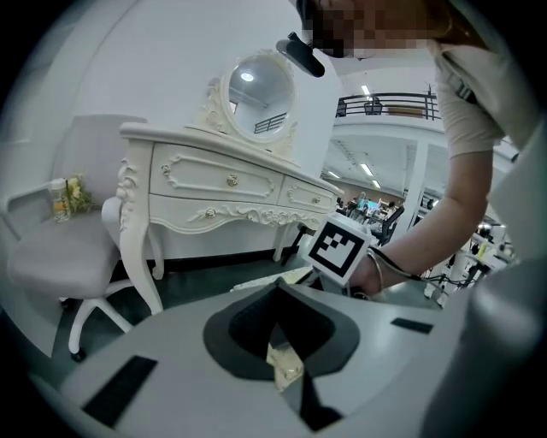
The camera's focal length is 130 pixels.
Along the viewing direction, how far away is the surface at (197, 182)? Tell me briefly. Its depth is about 29 cm.
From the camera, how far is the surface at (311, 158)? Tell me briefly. Maybe 103 cm.
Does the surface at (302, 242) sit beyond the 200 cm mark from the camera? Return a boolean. false
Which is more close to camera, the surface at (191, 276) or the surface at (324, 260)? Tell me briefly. The surface at (324, 260) is nearer.
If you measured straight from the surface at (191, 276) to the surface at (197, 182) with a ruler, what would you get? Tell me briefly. It comes to 76 cm.
